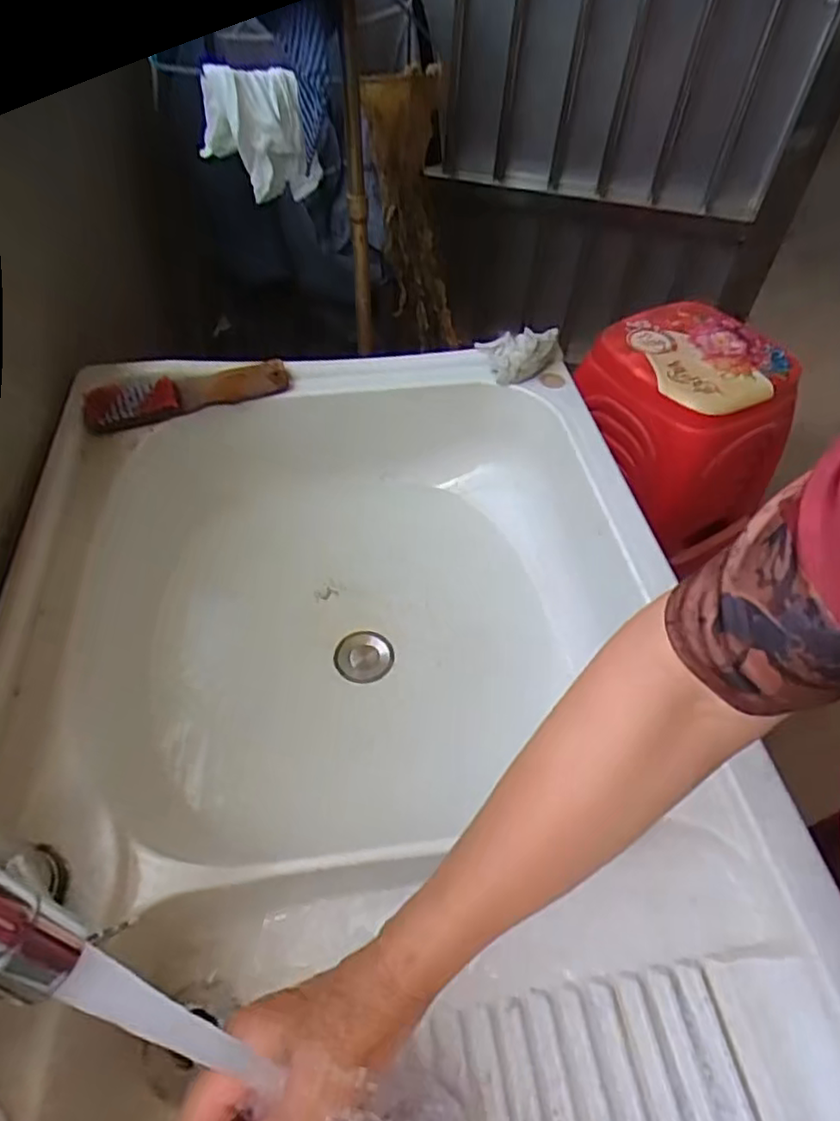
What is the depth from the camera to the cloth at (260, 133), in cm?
77.1
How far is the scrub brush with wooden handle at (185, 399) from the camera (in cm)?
72.4
